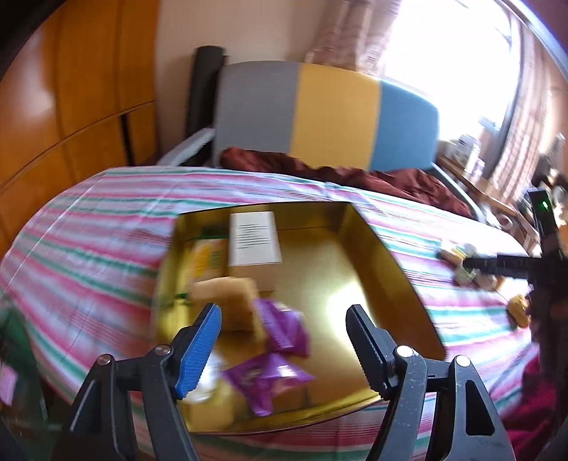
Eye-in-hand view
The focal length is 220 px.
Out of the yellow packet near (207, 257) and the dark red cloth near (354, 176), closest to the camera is the yellow packet.
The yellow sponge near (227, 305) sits 183 mm from the camera.
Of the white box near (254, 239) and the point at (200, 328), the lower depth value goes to the point at (200, 328).
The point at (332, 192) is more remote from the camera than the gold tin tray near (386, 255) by 202 mm.
